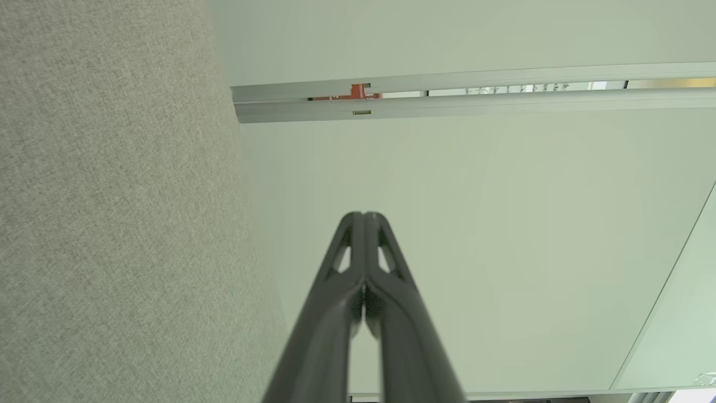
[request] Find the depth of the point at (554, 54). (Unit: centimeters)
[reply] The distance from the camera to the point at (554, 54) is 64.9 centimetres.
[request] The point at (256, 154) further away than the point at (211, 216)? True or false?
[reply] true
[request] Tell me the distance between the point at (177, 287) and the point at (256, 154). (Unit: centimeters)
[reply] The distance from the point at (177, 287) to the point at (256, 154) is 55.2 centimetres.
